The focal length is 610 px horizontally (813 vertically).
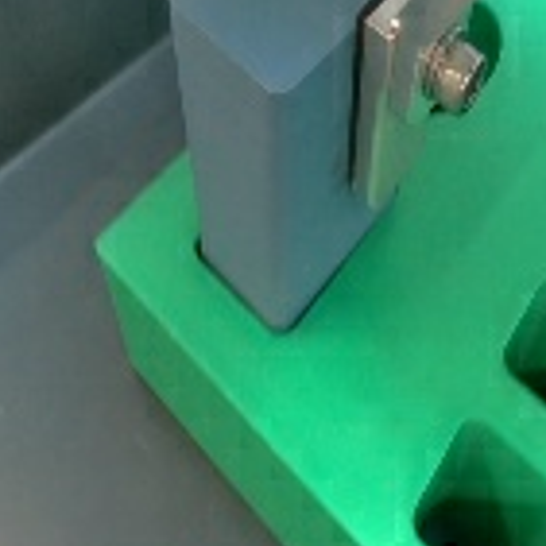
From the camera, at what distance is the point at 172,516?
18.1cm

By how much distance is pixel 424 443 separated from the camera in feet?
0.46

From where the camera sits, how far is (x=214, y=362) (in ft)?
0.50

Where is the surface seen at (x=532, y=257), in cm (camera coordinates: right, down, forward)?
(7.0, -0.3, 16.1)

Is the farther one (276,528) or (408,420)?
(276,528)

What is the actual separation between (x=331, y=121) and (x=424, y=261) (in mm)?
55

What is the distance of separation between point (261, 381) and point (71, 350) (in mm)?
88

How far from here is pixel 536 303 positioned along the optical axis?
0.16 metres

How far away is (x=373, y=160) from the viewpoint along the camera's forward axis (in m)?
0.13

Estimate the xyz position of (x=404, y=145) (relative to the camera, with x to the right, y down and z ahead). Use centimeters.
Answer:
(3.0, -2.2, 13.4)

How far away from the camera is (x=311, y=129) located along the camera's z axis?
116 mm

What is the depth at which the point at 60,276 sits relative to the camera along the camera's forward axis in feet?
0.72

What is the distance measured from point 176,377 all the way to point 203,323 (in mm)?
23

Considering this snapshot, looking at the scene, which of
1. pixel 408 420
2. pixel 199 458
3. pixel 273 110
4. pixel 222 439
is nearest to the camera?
pixel 273 110

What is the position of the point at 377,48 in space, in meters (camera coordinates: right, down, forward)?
(0.019, -0.031, 0.110)

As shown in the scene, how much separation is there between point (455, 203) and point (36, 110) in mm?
171

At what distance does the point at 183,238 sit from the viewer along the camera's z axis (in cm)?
16.7

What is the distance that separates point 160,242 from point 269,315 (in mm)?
37

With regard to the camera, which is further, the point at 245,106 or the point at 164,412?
the point at 164,412

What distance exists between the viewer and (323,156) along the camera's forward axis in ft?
0.41

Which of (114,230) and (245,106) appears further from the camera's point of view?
(114,230)

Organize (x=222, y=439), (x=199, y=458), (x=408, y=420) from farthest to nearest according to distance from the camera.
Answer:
(x=199, y=458) > (x=222, y=439) > (x=408, y=420)

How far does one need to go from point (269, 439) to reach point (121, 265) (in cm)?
5.5
